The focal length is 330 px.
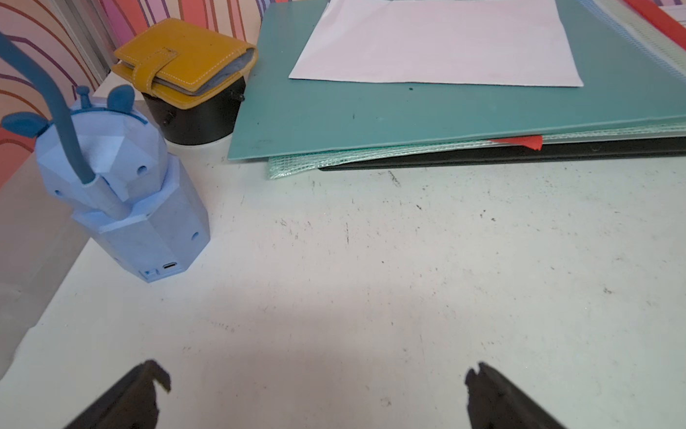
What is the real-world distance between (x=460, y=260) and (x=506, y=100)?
4.40 inches

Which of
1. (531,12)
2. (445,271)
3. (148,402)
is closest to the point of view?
(148,402)

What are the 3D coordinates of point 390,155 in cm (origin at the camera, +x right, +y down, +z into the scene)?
(3.2, -3.9, 23.4)

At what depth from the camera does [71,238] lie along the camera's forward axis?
20.3 centimetres

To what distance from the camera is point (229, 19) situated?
0.38 metres

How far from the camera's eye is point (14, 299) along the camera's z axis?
170mm

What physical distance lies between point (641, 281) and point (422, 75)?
0.18m

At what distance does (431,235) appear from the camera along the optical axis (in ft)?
0.71

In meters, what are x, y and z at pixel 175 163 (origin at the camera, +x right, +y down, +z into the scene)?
(-0.096, -0.027, 0.178)

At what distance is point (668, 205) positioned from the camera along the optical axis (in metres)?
0.23

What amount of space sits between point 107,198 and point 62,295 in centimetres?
9.9

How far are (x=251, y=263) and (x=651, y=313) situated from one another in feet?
0.71

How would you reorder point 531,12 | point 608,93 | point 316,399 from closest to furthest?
point 316,399 < point 608,93 < point 531,12

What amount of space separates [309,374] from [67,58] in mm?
428

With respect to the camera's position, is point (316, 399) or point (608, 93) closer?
point (316, 399)

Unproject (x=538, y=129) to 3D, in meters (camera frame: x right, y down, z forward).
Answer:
(0.123, -0.051, 0.221)

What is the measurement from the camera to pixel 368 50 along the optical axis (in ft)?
0.94

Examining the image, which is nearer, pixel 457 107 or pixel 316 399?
pixel 316 399

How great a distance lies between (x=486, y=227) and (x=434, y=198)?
1.44 inches

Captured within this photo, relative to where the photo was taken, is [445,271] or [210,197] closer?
[445,271]

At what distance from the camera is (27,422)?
0.15 meters

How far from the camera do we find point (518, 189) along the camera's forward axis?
236mm

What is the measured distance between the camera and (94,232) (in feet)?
0.53
